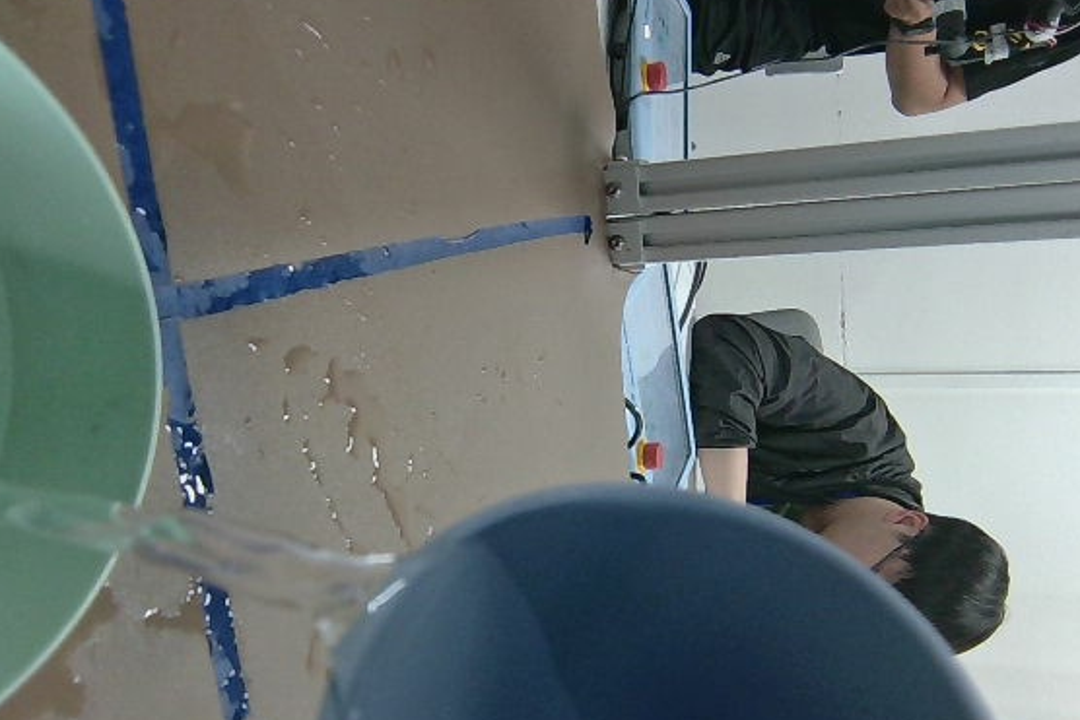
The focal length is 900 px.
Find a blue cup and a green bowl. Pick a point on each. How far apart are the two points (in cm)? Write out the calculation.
Blue cup: pixel (684, 719), depth: about 17.8 cm
Green bowl: pixel (24, 328), depth: about 17.8 cm
Difference in the image plane: about 15.2 cm
Depth difference = 17.8 - 17.8 = 0.0 cm
Total distance = sqrt(difference in the image plane^2 + depth difference^2) = sqrt(15.2^2 + 0.0^2) = 15.2 cm
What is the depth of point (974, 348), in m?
2.327
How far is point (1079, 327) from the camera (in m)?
2.225
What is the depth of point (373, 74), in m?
0.334
